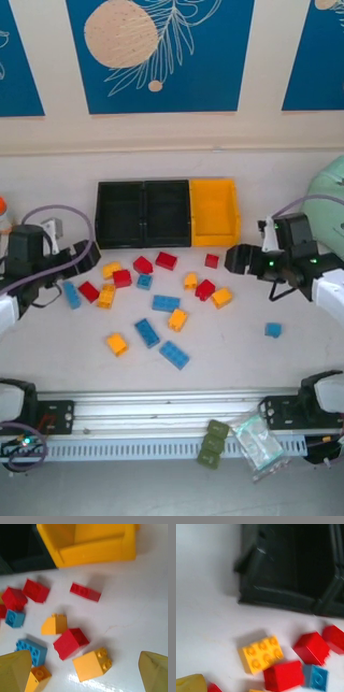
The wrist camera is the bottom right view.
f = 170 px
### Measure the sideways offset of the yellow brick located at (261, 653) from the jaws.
Left: 0.020 metres.

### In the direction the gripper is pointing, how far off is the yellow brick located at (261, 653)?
~0.097 metres.

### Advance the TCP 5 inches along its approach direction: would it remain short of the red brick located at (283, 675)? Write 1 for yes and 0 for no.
0

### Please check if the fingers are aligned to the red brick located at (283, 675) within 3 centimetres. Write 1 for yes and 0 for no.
0

